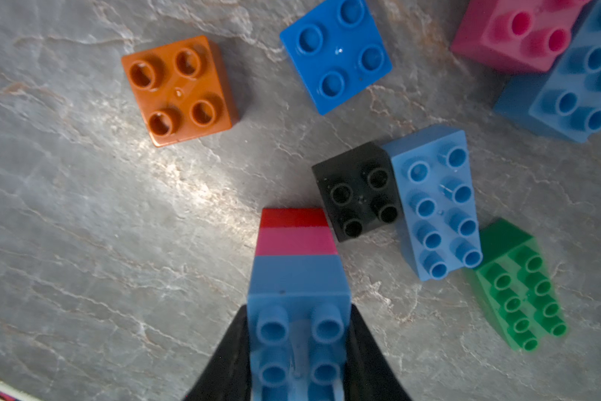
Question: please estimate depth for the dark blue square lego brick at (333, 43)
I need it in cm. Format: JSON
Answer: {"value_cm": 9.1}

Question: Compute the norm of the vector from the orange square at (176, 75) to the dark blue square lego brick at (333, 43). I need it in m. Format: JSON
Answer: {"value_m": 0.057}

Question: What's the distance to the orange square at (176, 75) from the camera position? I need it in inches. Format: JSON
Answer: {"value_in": 3.5}

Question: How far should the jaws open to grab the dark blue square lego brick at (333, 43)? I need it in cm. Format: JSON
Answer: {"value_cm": 3.1}

